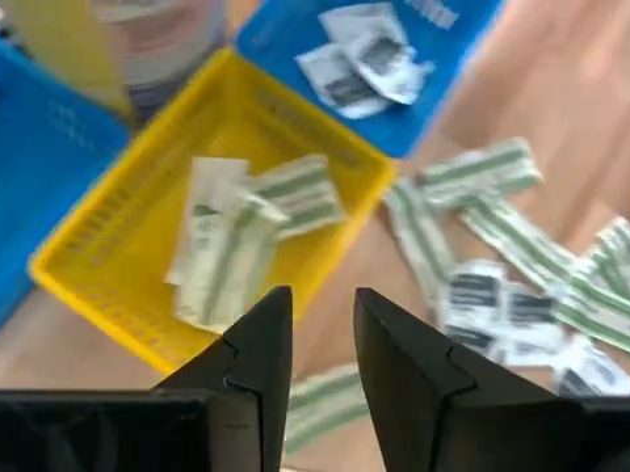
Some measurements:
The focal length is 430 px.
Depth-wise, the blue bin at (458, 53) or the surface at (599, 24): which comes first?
the blue bin at (458, 53)
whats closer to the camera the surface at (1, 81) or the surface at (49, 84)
the surface at (49, 84)
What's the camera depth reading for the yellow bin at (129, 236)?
approximately 9.5 inches
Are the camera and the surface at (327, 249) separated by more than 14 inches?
no
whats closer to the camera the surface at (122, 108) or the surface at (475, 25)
the surface at (122, 108)
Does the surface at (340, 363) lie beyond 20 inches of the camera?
no
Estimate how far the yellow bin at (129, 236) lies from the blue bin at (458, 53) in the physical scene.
approximately 8.8 inches
